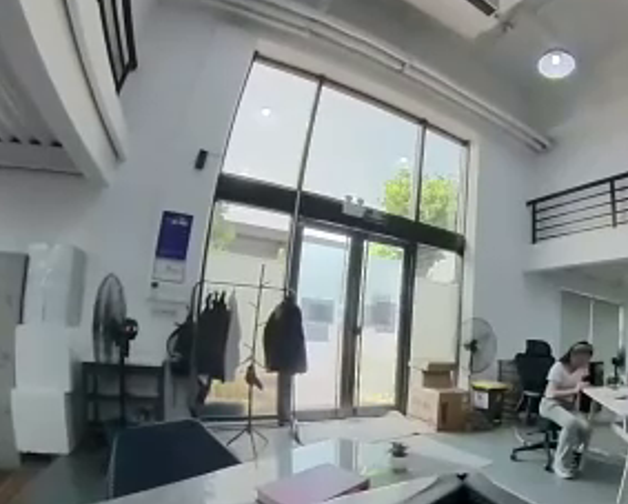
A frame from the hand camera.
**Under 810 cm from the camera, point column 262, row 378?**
yes

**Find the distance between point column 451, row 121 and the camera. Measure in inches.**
~189.5 in

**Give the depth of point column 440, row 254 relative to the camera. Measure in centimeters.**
~467.1 cm

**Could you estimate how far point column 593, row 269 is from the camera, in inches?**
~171.5 in

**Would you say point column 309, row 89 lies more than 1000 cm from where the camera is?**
no

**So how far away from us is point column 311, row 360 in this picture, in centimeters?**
~393.8 cm

